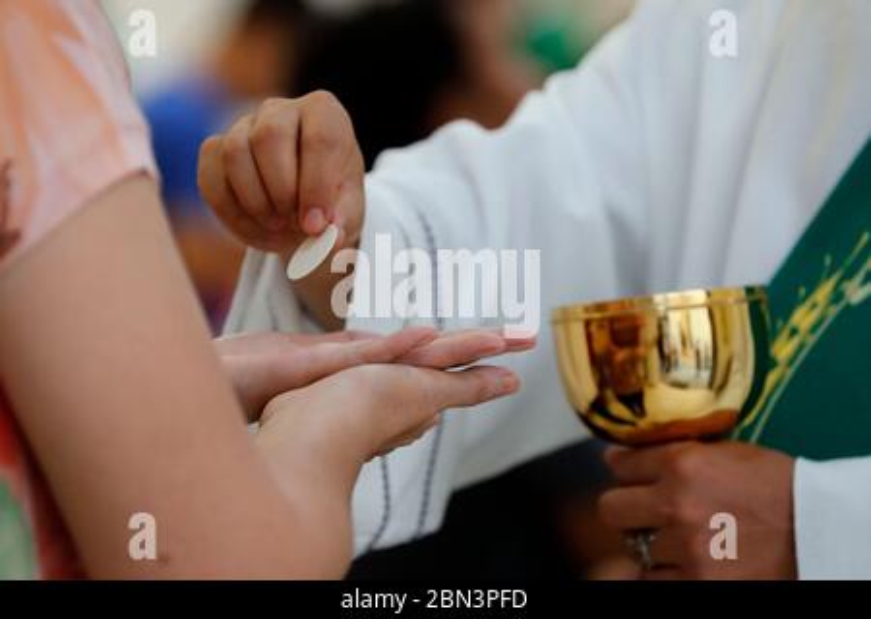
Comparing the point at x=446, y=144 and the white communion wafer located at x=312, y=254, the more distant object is the point at x=446, y=144.
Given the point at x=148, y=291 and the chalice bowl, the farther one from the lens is the chalice bowl.
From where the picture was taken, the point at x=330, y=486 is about 86 cm away.
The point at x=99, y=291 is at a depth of 80 cm.
